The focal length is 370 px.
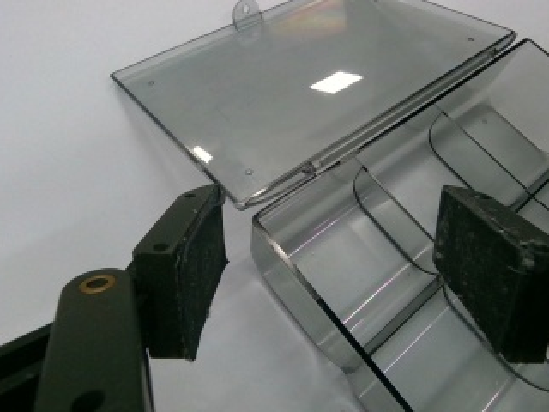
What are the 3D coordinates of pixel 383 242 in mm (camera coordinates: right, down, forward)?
(53, 18, 177)

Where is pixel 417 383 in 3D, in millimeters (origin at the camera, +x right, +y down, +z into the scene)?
(59, 73, 150)

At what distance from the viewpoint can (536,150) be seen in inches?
8.42

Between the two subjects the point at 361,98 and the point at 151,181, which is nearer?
the point at 151,181

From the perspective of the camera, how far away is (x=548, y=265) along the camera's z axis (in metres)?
0.07

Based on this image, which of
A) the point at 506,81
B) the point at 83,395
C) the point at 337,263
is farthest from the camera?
the point at 506,81

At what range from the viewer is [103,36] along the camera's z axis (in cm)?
22.2

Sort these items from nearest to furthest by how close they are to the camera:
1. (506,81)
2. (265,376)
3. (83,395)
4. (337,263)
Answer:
(83,395), (265,376), (337,263), (506,81)

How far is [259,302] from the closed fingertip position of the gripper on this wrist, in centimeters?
6.7

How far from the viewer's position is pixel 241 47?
0.749ft

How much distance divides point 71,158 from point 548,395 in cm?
24.0

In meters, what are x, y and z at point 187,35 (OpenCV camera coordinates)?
(-0.052, -0.104, 0.229)

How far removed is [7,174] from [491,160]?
251mm

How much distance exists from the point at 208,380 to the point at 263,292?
40 mm

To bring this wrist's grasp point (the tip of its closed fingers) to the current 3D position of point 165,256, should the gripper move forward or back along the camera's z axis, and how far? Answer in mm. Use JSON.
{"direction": "back", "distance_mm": 41}

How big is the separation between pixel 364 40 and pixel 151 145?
6.04 inches

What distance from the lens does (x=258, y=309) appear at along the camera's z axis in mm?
159

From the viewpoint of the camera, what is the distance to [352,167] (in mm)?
181

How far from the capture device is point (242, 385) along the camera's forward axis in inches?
5.75

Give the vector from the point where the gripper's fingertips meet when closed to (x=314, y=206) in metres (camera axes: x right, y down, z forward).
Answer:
(0.004, -0.002, 0.069)

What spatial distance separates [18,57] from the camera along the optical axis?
0.690ft

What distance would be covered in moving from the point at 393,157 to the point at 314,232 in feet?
0.21

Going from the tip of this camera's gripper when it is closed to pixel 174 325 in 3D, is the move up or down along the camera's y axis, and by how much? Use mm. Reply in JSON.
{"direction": "down", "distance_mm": 21}

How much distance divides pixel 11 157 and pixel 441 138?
0.23 m

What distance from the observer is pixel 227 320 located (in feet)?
0.51

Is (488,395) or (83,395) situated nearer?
(83,395)

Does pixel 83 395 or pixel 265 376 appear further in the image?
pixel 265 376
